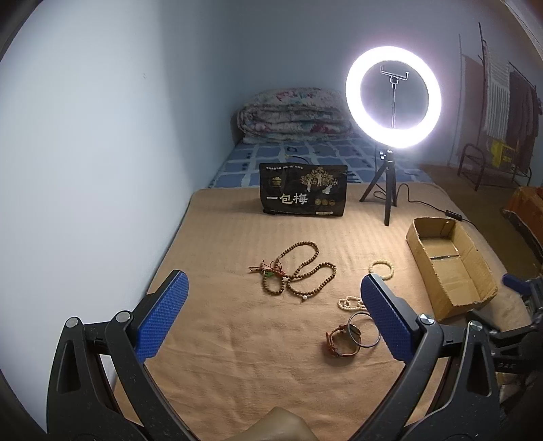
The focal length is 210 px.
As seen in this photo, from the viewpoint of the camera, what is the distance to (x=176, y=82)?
1.663ft

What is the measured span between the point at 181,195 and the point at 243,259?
30.4 cm

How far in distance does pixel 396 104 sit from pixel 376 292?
499 millimetres

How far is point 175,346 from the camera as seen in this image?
11.22 inches

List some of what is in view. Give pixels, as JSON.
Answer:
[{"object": "wooden bead necklace", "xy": [295, 269]}]

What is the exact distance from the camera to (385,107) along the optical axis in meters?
0.404

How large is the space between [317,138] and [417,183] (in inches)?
26.79

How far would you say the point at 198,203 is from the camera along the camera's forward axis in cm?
65.1

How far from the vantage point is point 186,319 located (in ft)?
1.093

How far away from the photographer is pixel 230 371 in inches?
10.07

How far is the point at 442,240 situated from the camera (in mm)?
426

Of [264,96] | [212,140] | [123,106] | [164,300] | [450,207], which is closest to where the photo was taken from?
[164,300]

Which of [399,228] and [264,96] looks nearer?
[399,228]

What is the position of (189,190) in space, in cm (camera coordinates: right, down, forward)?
(-27.6, -7.7, 65.7)

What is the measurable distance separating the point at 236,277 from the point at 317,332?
0.652ft

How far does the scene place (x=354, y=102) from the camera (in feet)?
1.361

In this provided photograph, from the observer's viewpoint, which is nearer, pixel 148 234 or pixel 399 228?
pixel 148 234

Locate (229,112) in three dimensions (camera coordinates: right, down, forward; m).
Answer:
(-0.246, -0.580, 1.084)
